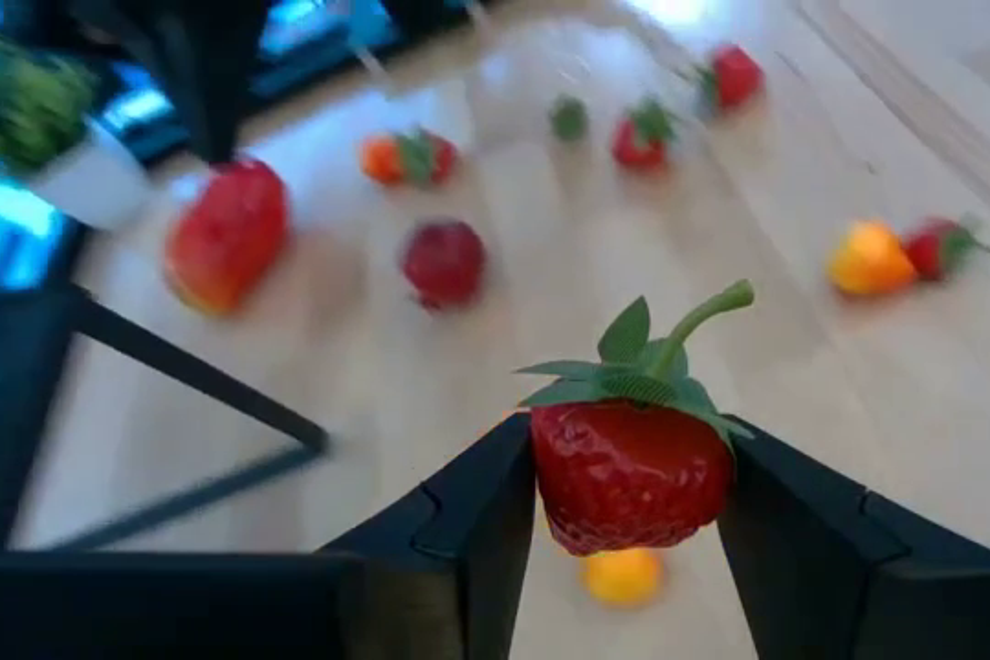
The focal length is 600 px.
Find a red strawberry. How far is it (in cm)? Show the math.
Location: (444, 257)
Endpoints: (443, 219), (443, 307)
Size in the image = 307 − 219 = 88 px
Real size ≈ 5.0 cm
Distance = focal length × real size ÷ size in the image = 600 × 5.0 ÷ 88 = 34.1 cm
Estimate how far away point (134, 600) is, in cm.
3.5
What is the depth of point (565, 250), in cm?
35.1
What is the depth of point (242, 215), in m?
0.411
